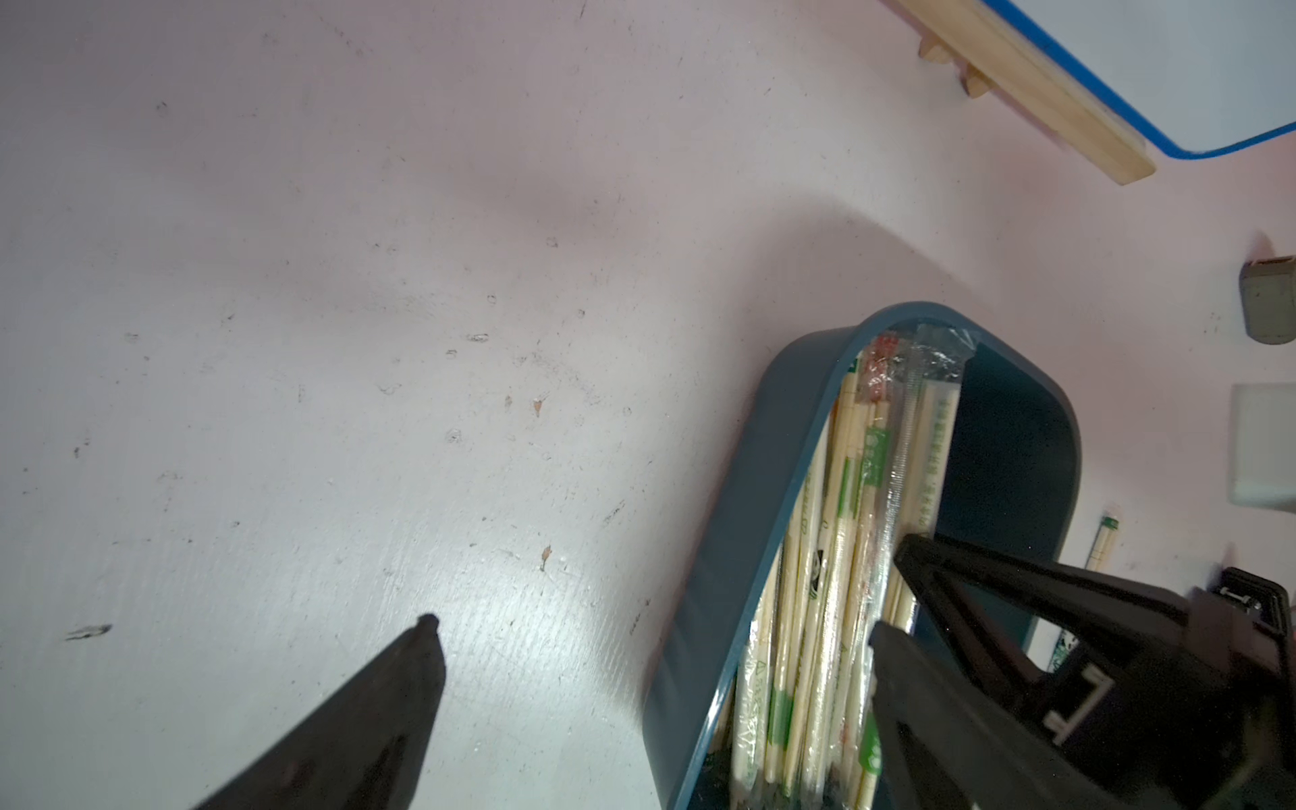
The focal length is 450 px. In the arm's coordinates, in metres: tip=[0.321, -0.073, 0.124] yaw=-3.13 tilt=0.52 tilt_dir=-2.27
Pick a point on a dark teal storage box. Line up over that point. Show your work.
Dark teal storage box: pixel (1014, 451)
Where the gripper would land: (560, 502)
Offset right in the picture ≈ 0.234 m
Offset up in the picture ≈ 0.011 m
Picture right, in the arm's axes = (cos(yaw), sin(yaw)) = (cos(-3.13), sin(-3.13)) = (-1.000, -0.012)
Picture up, in the arm's axes = (-sin(yaw), cos(yaw)) = (0.012, -1.000)
Move = offset right * picture right + offset up * picture up = 0.234 * (-1.000, -0.012) + 0.011 * (0.012, -1.000) = (-0.234, -0.014) m
Target = tip + move = (0.321, -0.073) + (-0.234, -0.014) = (0.087, -0.087) m
Length of the move = sqrt((-0.234)^2 + (-0.014)^2) = 0.234 m
Lined up to begin with (within 0.02 m)? 0.234 >= 0.02, so no
